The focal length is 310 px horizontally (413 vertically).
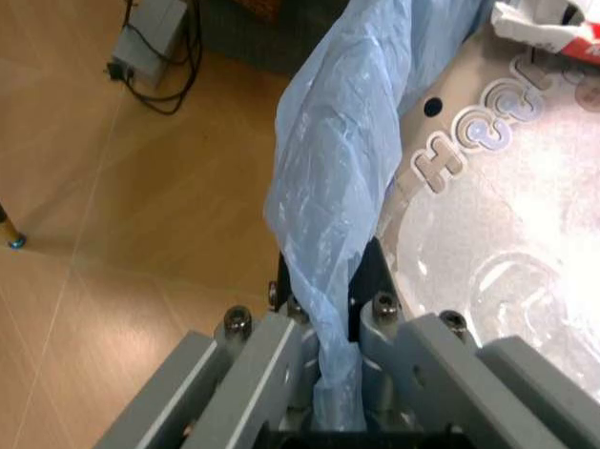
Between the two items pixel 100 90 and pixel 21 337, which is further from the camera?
pixel 100 90

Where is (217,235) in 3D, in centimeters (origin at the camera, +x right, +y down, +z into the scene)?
(-23.8, 2.5, 89.6)

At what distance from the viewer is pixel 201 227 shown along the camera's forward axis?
891 mm

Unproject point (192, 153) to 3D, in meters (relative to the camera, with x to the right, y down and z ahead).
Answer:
(-0.326, -0.160, 0.942)

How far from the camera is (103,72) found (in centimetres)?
93.7

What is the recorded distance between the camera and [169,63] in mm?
996

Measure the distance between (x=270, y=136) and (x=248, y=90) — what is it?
0.16m

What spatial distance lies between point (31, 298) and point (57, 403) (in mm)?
201

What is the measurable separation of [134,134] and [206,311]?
447 mm

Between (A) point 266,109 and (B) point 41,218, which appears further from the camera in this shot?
(A) point 266,109

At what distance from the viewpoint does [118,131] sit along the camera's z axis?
0.90m

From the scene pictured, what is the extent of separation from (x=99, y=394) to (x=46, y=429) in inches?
4.29

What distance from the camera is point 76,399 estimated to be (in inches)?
28.01

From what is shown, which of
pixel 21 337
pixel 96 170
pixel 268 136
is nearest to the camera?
pixel 21 337

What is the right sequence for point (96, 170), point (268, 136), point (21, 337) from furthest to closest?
point (268, 136) → point (96, 170) → point (21, 337)

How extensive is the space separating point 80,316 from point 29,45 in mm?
632

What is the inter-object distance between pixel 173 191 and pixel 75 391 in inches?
17.14

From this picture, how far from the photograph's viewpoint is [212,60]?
1.04 metres

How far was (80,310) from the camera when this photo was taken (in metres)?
0.76

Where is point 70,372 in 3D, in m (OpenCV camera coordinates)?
(-0.539, 0.260, 0.722)

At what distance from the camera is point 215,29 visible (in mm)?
1003

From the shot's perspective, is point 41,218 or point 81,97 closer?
point 41,218

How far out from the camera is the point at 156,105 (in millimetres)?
953
